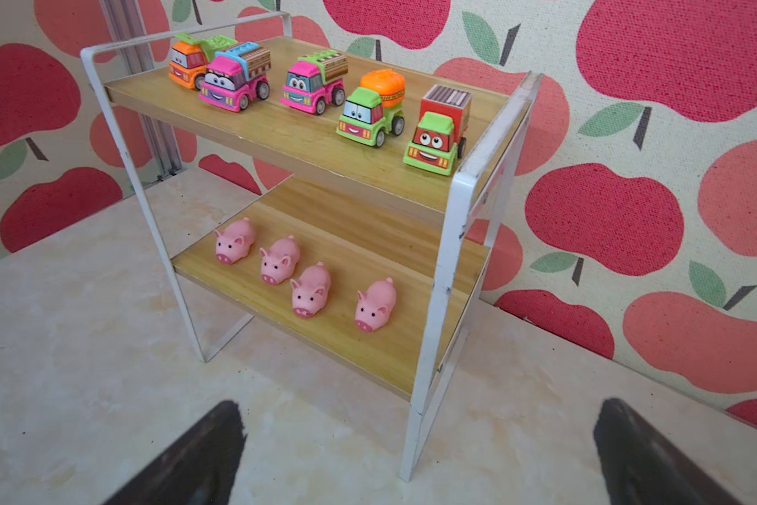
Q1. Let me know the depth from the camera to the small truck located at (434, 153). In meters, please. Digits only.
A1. 0.216

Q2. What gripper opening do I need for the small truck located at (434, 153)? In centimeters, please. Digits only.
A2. 2.9

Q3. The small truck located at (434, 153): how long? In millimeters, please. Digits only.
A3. 52

